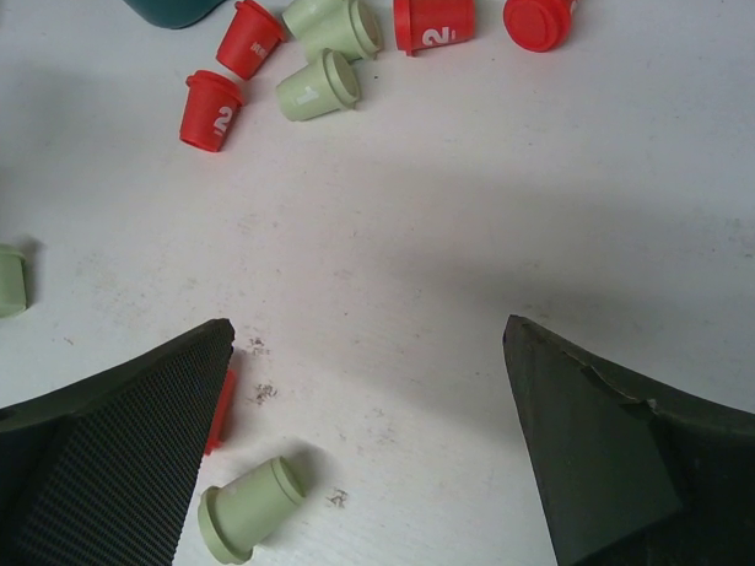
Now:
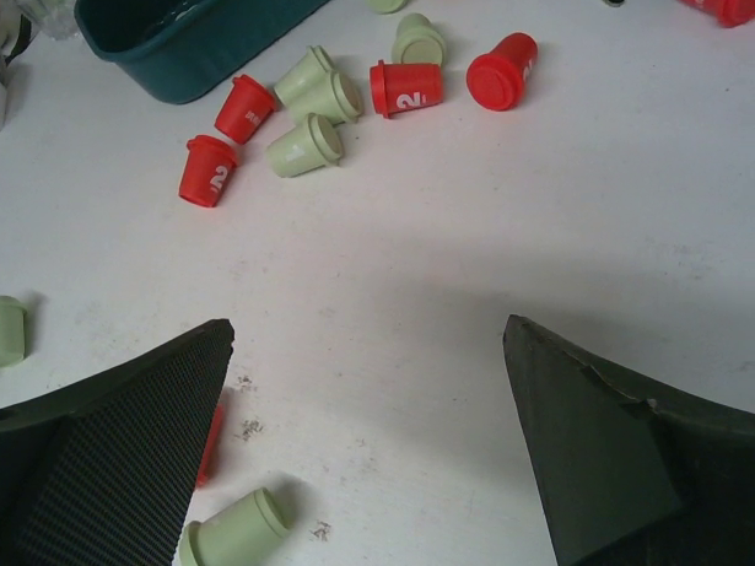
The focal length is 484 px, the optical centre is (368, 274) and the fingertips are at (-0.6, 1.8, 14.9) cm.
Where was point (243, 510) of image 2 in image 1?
[260, 480]
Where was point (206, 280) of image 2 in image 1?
[213, 233]
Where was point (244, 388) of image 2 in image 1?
[257, 351]
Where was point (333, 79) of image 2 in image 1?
[350, 8]
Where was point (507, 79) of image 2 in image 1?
[551, 14]
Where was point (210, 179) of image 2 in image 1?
[213, 122]
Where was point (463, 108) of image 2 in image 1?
[497, 46]
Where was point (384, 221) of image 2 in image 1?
[405, 176]
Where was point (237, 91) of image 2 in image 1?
[240, 18]
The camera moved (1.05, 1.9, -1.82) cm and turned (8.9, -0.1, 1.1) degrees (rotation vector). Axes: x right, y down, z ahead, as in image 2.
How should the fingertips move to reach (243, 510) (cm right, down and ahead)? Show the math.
In image 1: (260, 480)
Lens distortion: small
Without the rotation = (260, 480) rotated by (-8.9, 0.1, -1.1) degrees = (257, 578)
Shift in y = 578 − 510 = 68 px
Pixels from centre = 578 − 274 = 304 px
Depth = (focal length × move down − pixels from centre × move ahead) ÷ shift = (484 × 1.9 − 304 × (-1.82)) ÷ 68 = (919.6 − (-553.28)) ÷ 68 = 1472.88 ÷ 68 = 21.7 cm
Right of the camera ≈ -5.6 cm
Down from the camera ≈ 10.7 cm
Offset = (right, down, depth) − fingertips = (-5.6, 10.7, 21.7) − (-0.6, 1.8, 14.9) = (-5.0, 8.9, 6.8) cm
Would closing now pinch that exact spot? no
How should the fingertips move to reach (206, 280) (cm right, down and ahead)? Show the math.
In image 1: (213, 233)
Lens distortion: small
Without the rotation = (213, 233) rotated by (-8.9, 0.1, -1.1) degrees = (214, 311)
Shift in y = 311 − 280 = 31 px
Pixels from centre = 311 − 274 = 37 px
Depth = (focal length × move down − pixels from centre × move ahead) ÷ shift = (484 × 1.9 − 37 × (-1.82)) ÷ 31 = (919.6 − (-67.34)) ÷ 31 = 986.94 ÷ 31 = 31.8 cm
Right of the camera = (x − centre x) × depth ÷ focal length = (206 − 368) × 31.8 ÷ 484 = -10.6 cm
Down from the camera = (y − centre y) × depth ÷ focal length = (280 − 274) × 31.8 ÷ 484 = 0.4 cm
Offset = (right, down, depth) − fingertips = (-10.6, 0.4, 31.8) − (-0.6, 1.8, 14.9) = (-10.0, -1.4, 16.9) cm
Would closing now pinch that exact spot? no
